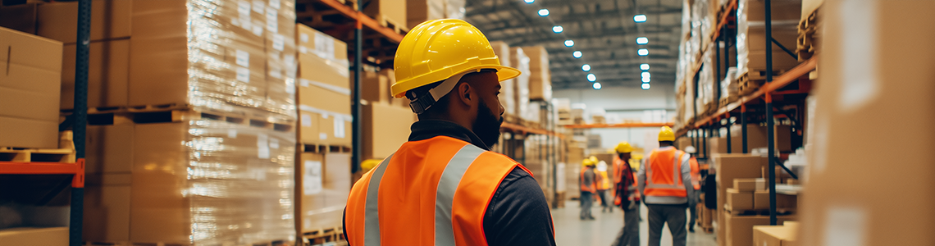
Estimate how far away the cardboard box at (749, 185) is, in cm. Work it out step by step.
Edge pixels: (732, 185), (766, 184)
Physical span ≈ 36.9 cm
Span in pixels = √((766 - 732)² + (185 - 184)²) = 34 px
Focal length ≈ 550 px
Distance = focal length · physical span / span in pixels = 550 · 36.9 / 34 = 596.9 cm
